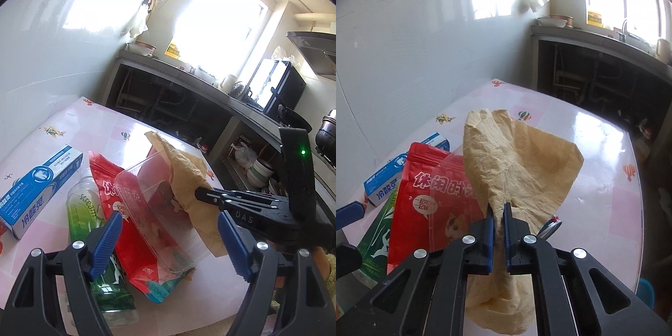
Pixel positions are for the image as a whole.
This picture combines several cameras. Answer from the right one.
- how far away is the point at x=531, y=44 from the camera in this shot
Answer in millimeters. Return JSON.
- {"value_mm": 851}
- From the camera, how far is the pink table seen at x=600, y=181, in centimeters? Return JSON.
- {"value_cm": 25.6}
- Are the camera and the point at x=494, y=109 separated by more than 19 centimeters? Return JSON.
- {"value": true}
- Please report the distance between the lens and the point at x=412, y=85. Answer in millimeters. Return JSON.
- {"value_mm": 364}
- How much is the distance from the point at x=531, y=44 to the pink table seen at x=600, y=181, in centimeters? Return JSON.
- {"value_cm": 106.3}
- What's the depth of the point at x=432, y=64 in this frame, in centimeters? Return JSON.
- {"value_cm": 38.7}
